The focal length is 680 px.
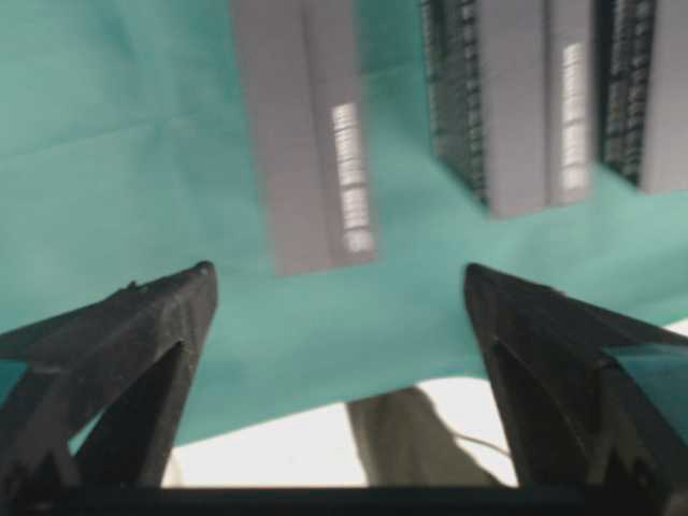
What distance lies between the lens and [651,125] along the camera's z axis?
0.346 m

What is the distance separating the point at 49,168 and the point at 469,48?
0.237m

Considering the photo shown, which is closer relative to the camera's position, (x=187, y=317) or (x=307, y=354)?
(x=187, y=317)

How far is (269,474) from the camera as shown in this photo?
0.512 meters

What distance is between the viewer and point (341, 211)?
0.329m

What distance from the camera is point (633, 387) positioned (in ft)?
0.297

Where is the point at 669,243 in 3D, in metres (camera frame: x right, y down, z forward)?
(0.242, -0.007, 0.493)

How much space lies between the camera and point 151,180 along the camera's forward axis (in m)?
0.399

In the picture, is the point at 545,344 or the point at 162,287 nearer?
the point at 545,344

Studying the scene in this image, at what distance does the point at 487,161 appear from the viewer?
0.340 meters

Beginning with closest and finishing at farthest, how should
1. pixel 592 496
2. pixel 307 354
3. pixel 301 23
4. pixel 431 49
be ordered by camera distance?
pixel 592 496 < pixel 301 23 < pixel 431 49 < pixel 307 354

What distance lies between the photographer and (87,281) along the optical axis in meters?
0.419

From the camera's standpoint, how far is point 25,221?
395 mm

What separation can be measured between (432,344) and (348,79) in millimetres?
245

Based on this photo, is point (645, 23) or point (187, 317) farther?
point (645, 23)

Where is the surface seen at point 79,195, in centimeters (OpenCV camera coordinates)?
(-14.7, -3.3, 39.4)

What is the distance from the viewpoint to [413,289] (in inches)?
18.41

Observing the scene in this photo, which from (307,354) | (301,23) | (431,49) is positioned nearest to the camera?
(301,23)

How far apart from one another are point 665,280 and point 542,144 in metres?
0.236

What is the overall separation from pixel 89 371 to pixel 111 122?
0.305m

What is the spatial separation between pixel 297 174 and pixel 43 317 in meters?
0.210

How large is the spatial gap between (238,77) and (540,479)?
0.308 meters

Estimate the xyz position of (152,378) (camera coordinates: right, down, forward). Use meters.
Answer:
(-0.037, 0.026, 0.140)
